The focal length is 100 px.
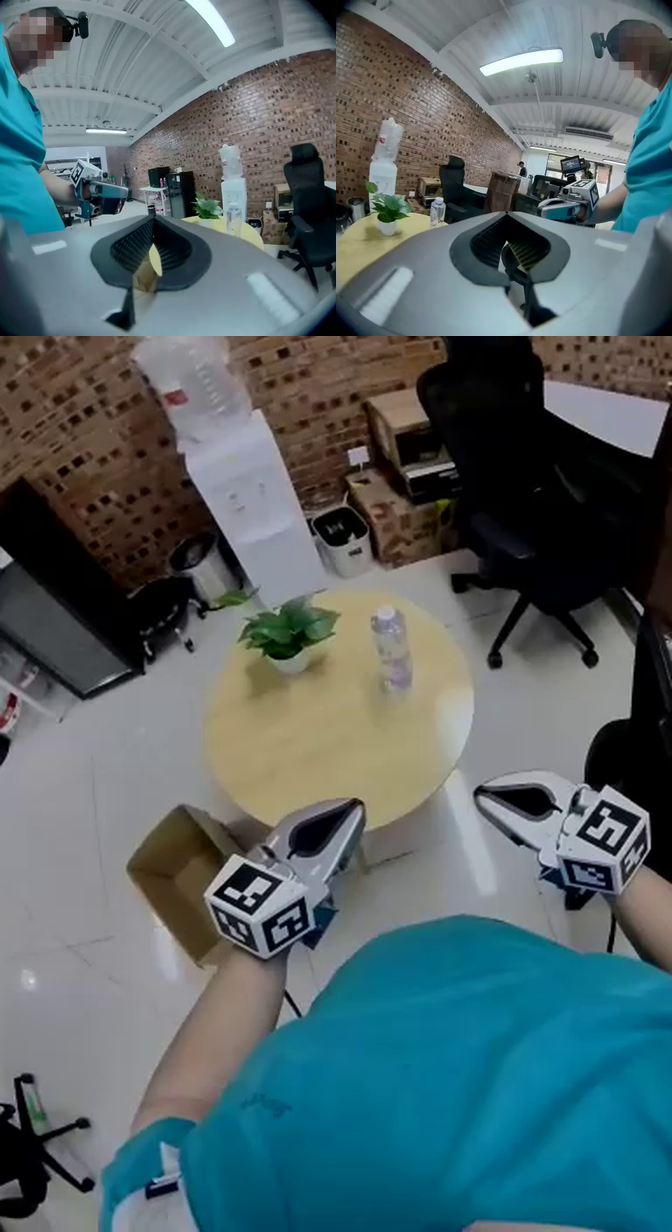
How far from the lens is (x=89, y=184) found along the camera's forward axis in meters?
0.21

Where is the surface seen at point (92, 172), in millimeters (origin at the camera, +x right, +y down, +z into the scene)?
(-211, 14, 234)

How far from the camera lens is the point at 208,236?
0.07 meters

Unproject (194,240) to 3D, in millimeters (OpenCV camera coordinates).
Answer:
(20, 53, 63)

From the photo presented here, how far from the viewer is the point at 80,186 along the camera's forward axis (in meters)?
0.20

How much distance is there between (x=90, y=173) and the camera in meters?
0.23

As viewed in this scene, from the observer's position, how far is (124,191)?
0.20m

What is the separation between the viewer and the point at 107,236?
0.185 ft

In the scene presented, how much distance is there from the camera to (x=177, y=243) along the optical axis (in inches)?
2.85

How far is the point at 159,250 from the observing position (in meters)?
0.10

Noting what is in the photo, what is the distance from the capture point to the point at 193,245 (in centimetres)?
5.9
